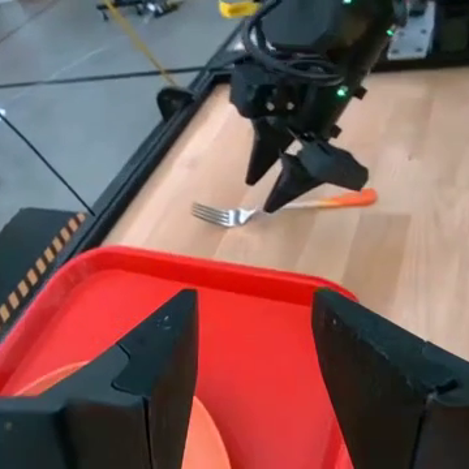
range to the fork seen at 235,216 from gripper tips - 16 in
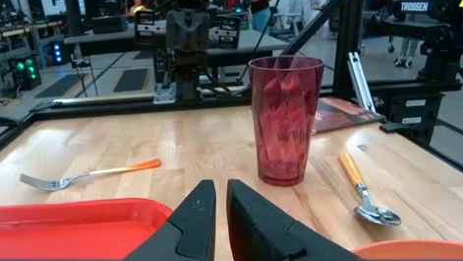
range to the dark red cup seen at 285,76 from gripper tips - 12 in
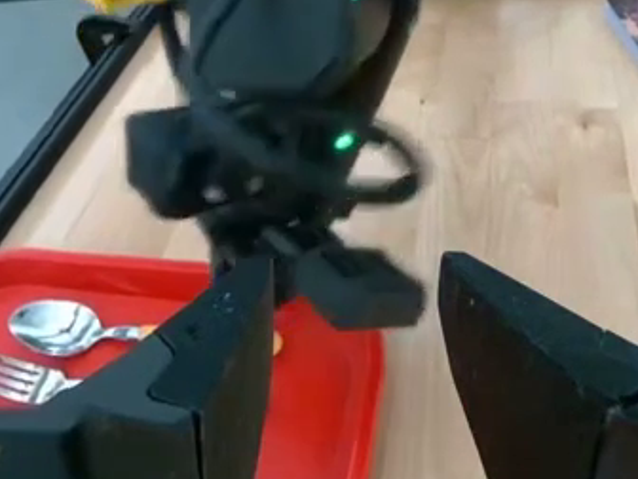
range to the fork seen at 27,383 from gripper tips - 15 in
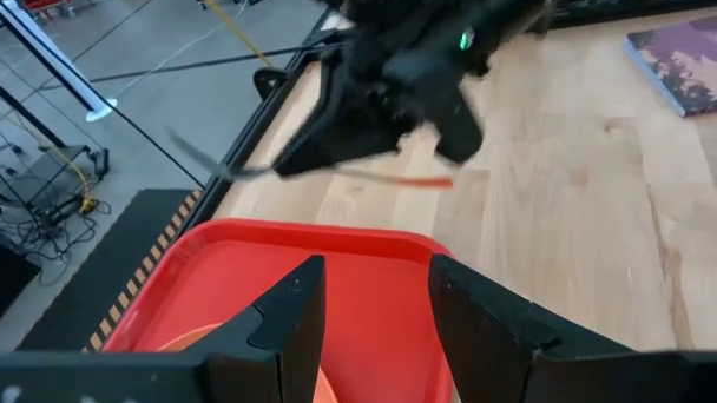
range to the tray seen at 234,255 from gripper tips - 16 in
